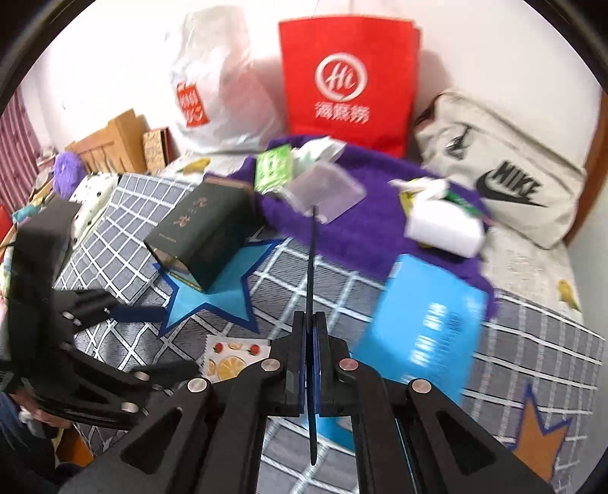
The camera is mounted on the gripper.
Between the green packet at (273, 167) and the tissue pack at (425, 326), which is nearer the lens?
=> tissue pack
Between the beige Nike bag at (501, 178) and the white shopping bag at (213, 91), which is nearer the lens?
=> beige Nike bag
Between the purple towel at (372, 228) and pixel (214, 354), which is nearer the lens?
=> pixel (214, 354)
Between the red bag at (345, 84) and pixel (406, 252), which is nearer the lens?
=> pixel (406, 252)
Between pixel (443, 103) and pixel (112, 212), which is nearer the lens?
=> pixel (443, 103)
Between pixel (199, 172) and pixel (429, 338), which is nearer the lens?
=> pixel (429, 338)
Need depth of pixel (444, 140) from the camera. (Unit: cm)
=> 29.8
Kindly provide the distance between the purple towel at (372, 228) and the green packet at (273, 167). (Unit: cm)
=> 15.8
